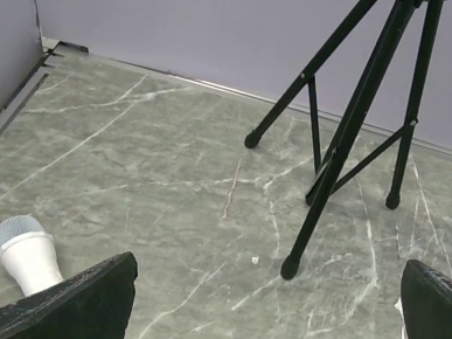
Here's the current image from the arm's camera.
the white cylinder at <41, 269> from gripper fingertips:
34 cm
